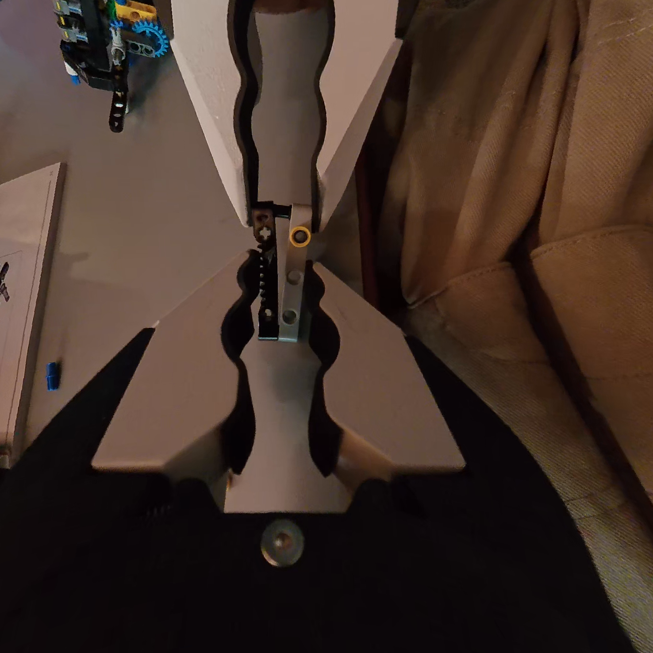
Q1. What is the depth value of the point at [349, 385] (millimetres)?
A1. 82 millimetres.

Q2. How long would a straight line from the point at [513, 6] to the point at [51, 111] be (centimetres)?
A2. 31.0 centimetres.

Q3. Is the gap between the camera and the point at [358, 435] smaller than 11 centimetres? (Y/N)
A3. Y.

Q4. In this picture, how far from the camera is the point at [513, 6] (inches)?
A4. 6.2 inches.

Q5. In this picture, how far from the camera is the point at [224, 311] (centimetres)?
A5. 9.9 centimetres.

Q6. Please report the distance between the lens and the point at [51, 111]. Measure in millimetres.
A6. 243 millimetres.

